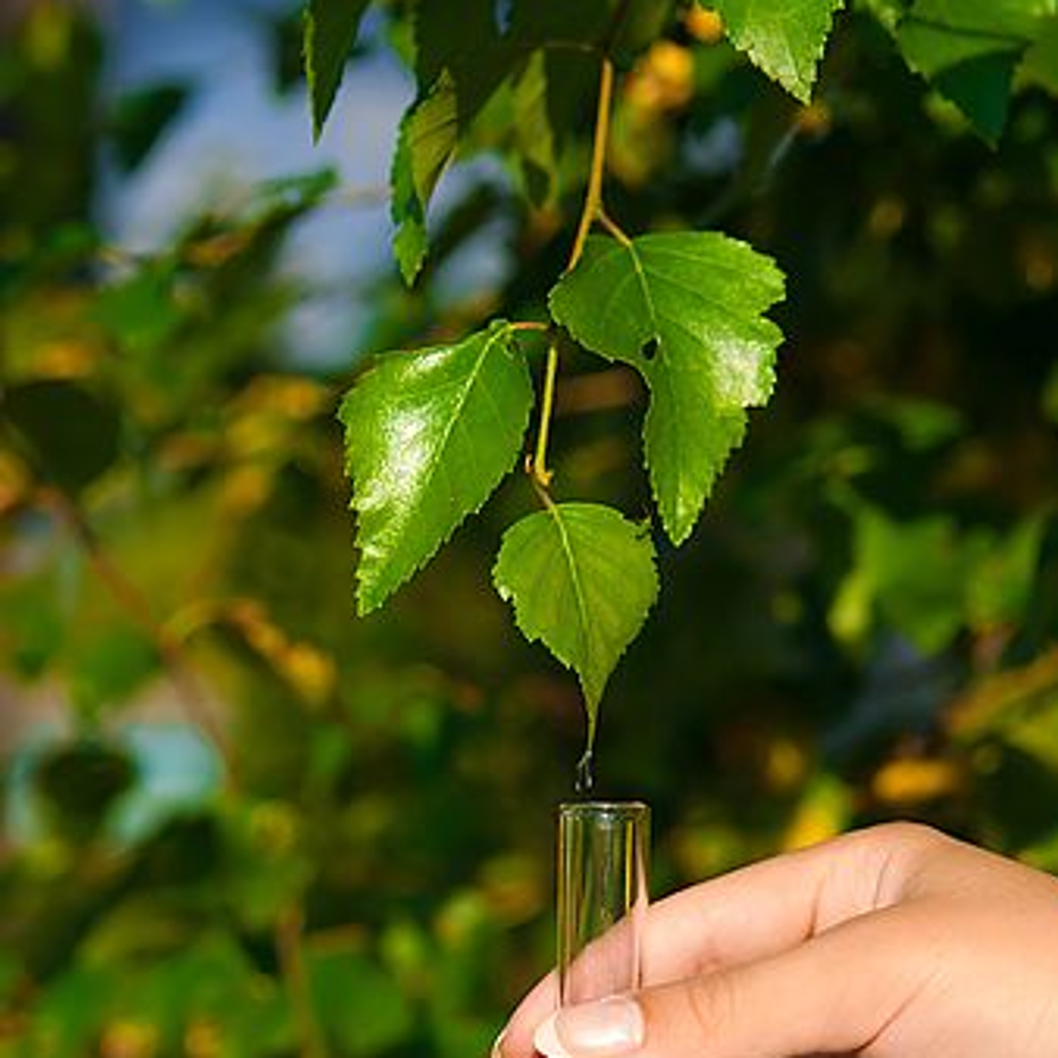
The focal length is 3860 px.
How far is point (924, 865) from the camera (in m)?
0.755
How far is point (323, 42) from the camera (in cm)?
66.4
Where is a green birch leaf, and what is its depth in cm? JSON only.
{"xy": [680, 349], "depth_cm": 65.8}
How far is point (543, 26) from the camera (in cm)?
72.3
